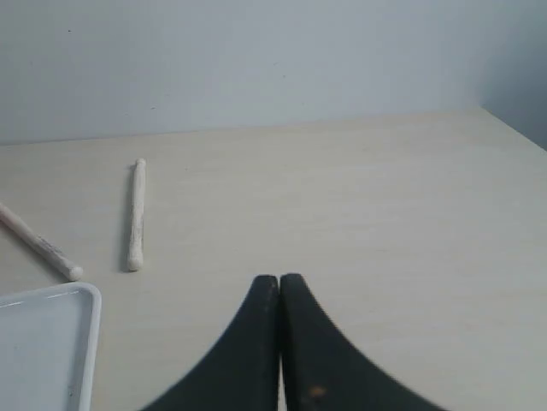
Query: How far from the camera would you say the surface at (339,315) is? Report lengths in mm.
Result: Roughly 350 mm from the viewpoint.
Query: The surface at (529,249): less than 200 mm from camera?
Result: nope
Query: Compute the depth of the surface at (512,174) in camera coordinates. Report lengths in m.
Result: Roughly 0.538 m from the viewpoint.
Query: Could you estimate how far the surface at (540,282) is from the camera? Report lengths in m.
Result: Maybe 0.377 m.
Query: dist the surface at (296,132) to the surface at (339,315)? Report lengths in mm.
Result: Roughly 368 mm in a straight line.
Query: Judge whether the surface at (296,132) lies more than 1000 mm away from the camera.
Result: nope
